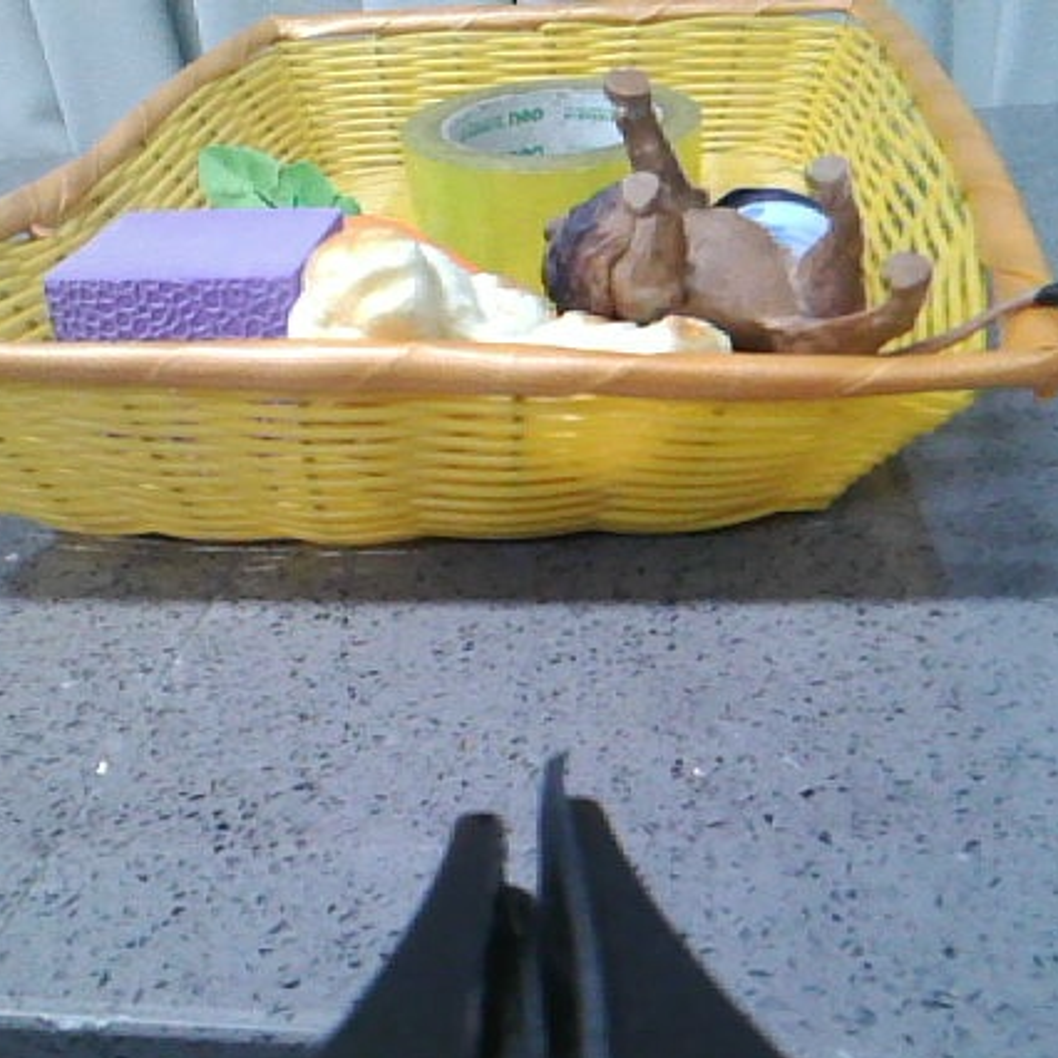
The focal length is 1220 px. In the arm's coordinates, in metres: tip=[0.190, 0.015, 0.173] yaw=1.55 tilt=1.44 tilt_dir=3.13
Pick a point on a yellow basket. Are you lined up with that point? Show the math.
Yellow basket: pixel (468, 460)
Spot straight below the gripper: below the image
Error right in the image: about -0.014 m
Error up in the image: about 0.155 m
Image right, in the arm's axes = (cos(yaw), sin(yaw)) = (cos(1.55), sin(1.55)) = (0.021, 1.000)
Image up, in the arm's axes = (-sin(yaw), cos(yaw)) = (-1.000, 0.021)
Move = error right * image right + error up * image up = -0.014 * (0.021, 1.000) + 0.155 * (-1.000, 0.021) = (-0.155, -0.011) m
New position = tip + move = (0.190, 0.015) + (-0.155, -0.011) = (0.035, 0.004) m
Distance to move = sqrt((-0.155)^2 + (-0.011)^2) = 0.155 m
Lined up (within 0.02 m)? 0.155 >= 0.02, so no
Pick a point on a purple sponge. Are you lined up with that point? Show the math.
Purple sponge: pixel (185, 269)
Spot straight below the gripper: below the image
Error right in the image: about -0.077 m
Error up in the image: about 0.193 m
Image right, in the arm's axes = (cos(yaw), sin(yaw)) = (cos(1.55), sin(1.55)) = (0.021, 1.000)
Image up, in the arm's axes = (-sin(yaw), cos(yaw)) = (-1.000, 0.021)
Move = error right * image right + error up * image up = -0.077 * (0.021, 1.000) + 0.193 * (-1.000, 0.021) = (-0.195, -0.073) m
New position = tip + move = (0.190, 0.015) + (-0.195, -0.073) = (-0.005, -0.058) m
Distance to move = sqrt((-0.195)^2 + (-0.073)^2) = 0.208 m
Lined up (within 0.02 m)? 0.208 >= 0.02, so no
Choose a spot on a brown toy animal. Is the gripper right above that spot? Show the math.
Brown toy animal: pixel (714, 249)
Spot straight below the gripper: below the image
Error right in the image: about 0.044 m
Error up in the image: about 0.194 m
Image right, in the arm's axes = (cos(yaw), sin(yaw)) = (cos(1.55), sin(1.55)) = (0.021, 1.000)
Image up, in the arm's axes = (-sin(yaw), cos(yaw)) = (-1.000, 0.021)
Move = error right * image right + error up * image up = 0.044 * (0.021, 1.000) + 0.194 * (-1.000, 0.021) = (-0.193, 0.048) m
New position = tip + move = (0.190, 0.015) + (-0.193, 0.048) = (-0.003, 0.063) m
Distance to move = sqrt((-0.193)^2 + 0.048^2) = 0.199 m
Lined up (within 0.02 m)? 0.199 >= 0.02, so no
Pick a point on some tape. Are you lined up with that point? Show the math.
Tape: pixel (525, 165)
Spot straight below the gripper: below the image
Error right in the image: about 0.002 m
Error up in the image: about 0.346 m
Image right, in the arm's axes = (cos(yaw), sin(yaw)) = (cos(1.55), sin(1.55)) = (0.021, 1.000)
Image up, in the arm's axes = (-sin(yaw), cos(yaw)) = (-1.000, 0.021)
Move = error right * image right + error up * image up = 0.002 * (0.021, 1.000) + 0.346 * (-1.000, 0.021) = (-0.346, 0.009) m
New position = tip + move = (0.190, 0.015) + (-0.346, 0.009) = (-0.156, 0.024) m
Distance to move = sqrt((-0.346)^2 + 0.009^2) = 0.346 m
Lined up (within 0.02 m)? 0.346 >= 0.02, so no
